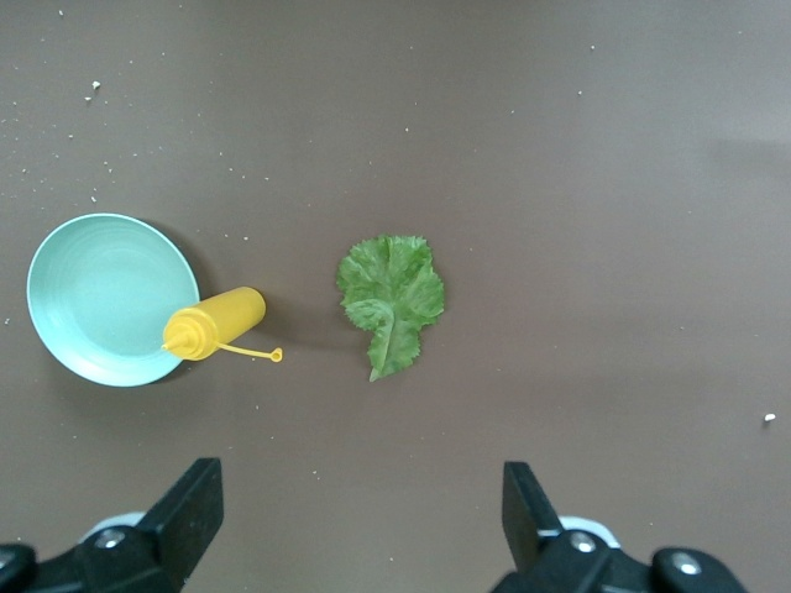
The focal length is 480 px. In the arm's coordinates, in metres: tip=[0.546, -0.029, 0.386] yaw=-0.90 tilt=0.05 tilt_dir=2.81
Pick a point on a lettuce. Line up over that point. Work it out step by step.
Lettuce: at (391, 287)
Where the gripper would land: (401, 302)
Error right in the picture ≈ -0.011 m
Error up in the picture ≈ 0.018 m
Picture right, in the arm's axes = (cos(yaw), sin(yaw)) = (cos(-0.90), sin(-0.90)) = (0.622, -0.783)
Picture up, in the arm's axes = (-sin(yaw), cos(yaw)) = (0.783, 0.622)
Move = error right × picture right + error up × picture up = -0.011 × (0.622, -0.783) + 0.018 × (0.783, 0.622) = (0.007, 0.020) m
New position = tip + move = (0.546, -0.029) + (0.007, 0.020) = (0.553, -0.009) m
Distance to move = √(0.007² + 0.020²) = 0.021 m
Lined up before the move (within 0.02 m)? 0.021 ≥ 0.02, so no
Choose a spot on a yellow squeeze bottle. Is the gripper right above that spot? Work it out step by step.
Yellow squeeze bottle: at (202, 328)
Where the gripper would land: (401, 302)
Error right in the picture ≈ -0.166 m
Error up in the picture ≈ 0.002 m
Picture right, in the arm's axes = (cos(yaw), sin(yaw)) = (cos(-0.90), sin(-0.90)) = (0.622, -0.783)
Picture up, in the arm's axes = (-sin(yaw), cos(yaw)) = (0.783, 0.622)
Move = error right × picture right + error up × picture up = -0.166 × (0.622, -0.783) + 0.002 × (0.783, 0.622) = (-0.102, 0.131) m
New position = tip + move = (0.546, -0.029) + (-0.102, 0.131) = (0.444, 0.102) m
Distance to move = √((-0.102)² + 0.131²) = 0.166 m
Lined up (within 0.02 m)? 0.166 ≥ 0.02, so no
